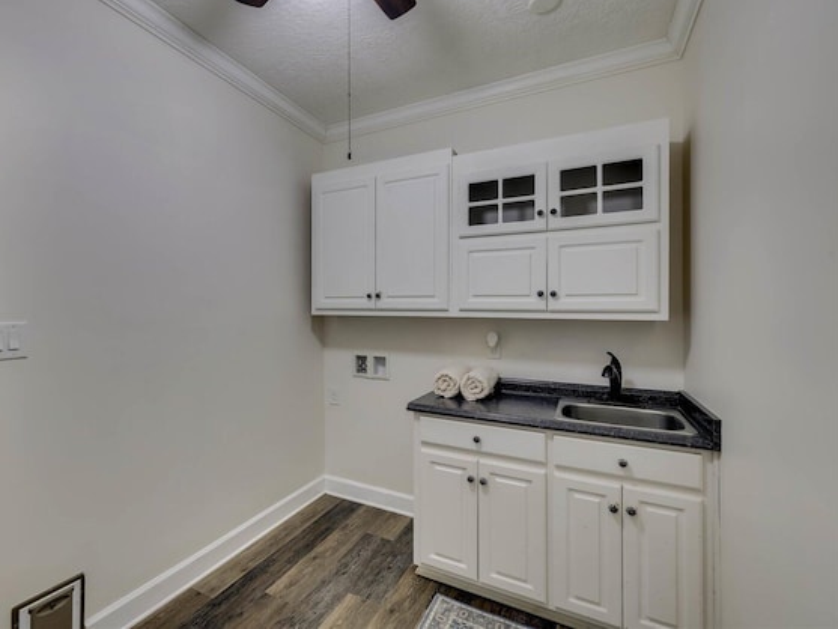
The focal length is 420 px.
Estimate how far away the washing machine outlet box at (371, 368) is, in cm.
288.7
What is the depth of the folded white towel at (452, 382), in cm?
225.4
